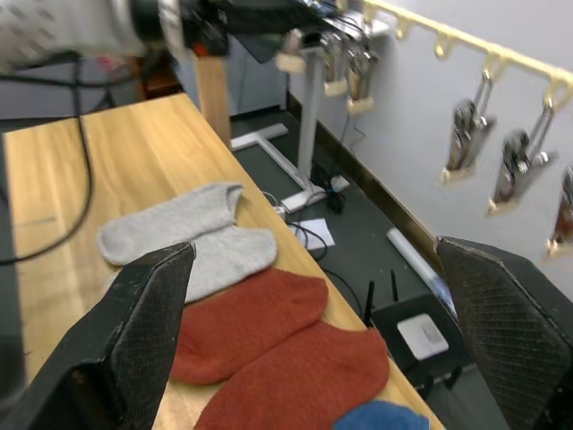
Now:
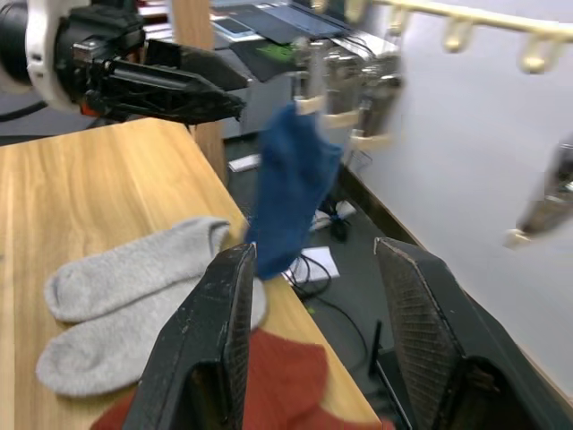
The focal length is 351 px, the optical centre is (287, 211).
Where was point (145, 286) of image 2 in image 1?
[177, 237]
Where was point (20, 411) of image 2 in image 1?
hidden
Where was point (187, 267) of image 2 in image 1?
[210, 221]
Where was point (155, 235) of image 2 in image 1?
[180, 197]
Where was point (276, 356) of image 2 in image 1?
[287, 286]
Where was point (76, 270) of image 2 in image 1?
[119, 225]
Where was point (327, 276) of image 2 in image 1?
[323, 245]
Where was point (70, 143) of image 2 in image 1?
[93, 122]
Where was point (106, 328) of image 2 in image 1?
hidden
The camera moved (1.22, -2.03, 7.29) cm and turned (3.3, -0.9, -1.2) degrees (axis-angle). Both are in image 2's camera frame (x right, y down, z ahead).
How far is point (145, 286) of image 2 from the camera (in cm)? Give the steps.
Match in image 1: (177, 237)
Lens distortion: small
Corrected for the turn = (177, 237) rotated by (-3.3, 0.9, 1.2) degrees = (182, 255)
Shift in x = 182 - 145 = 37 px
Pixels from centre = 182 - 287 = -105 px
Depth = (focal length × move right - pixels from centre × move ahead) / shift = (351 × 1.22 - (-105) × 7.29) / 37 = (428.22 - (-765.45)) / 37 = 1193.67 / 37 = 32.3 cm
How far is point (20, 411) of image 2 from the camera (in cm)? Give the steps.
Match in image 1: hidden, so can't triangulate
Depth by eye ≈ 24.9 cm
